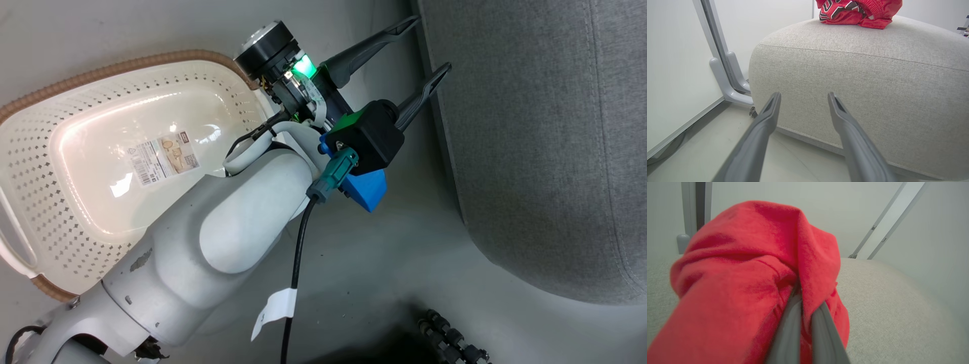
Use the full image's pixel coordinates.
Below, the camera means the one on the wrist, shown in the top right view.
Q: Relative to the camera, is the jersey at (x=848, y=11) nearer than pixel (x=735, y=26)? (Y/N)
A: Y
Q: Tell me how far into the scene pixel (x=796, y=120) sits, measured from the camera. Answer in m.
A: ~0.298 m
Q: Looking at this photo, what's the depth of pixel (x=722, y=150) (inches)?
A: ~15.7 in
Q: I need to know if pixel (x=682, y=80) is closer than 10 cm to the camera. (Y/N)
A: N
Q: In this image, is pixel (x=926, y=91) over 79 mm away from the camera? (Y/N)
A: Y
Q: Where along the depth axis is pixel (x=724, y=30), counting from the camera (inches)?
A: ~18.4 in
